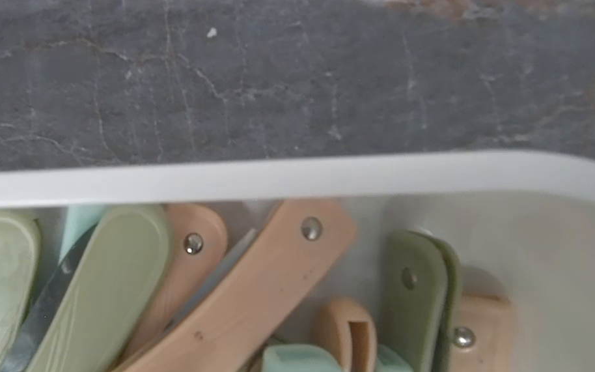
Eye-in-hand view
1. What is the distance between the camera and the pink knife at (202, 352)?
10.8 cm
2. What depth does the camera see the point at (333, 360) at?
11.8 cm
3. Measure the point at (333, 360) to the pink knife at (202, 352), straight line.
3.4 cm
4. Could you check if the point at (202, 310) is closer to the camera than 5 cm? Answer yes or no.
no
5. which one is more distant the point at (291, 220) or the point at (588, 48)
the point at (588, 48)
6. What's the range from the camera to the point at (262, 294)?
11.6 cm
